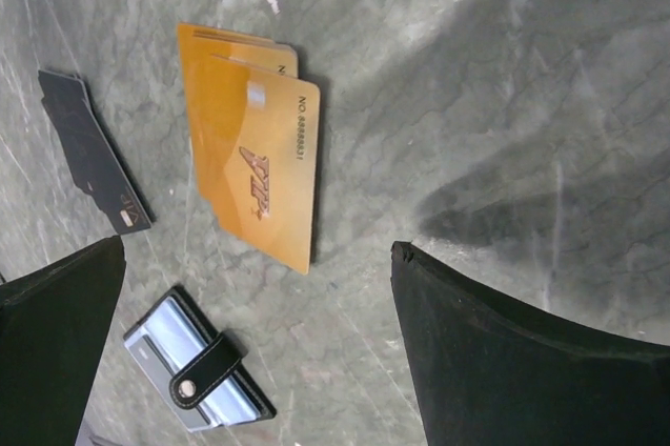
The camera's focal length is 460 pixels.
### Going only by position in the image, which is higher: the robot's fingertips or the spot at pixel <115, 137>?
The spot at pixel <115, 137> is higher in the image.

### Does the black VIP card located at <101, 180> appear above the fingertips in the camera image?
Yes.

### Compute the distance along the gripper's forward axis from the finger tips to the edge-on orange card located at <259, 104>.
Along where the gripper points, the separation between its tips and the edge-on orange card located at <259, 104> is 5.3 cm.

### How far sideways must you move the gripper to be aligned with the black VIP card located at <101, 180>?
With respect to the gripper tips, the lateral displacement of the black VIP card located at <101, 180> is 10.5 cm left.

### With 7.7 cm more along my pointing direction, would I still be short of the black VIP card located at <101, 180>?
yes

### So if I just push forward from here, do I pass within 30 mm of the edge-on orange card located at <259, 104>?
yes

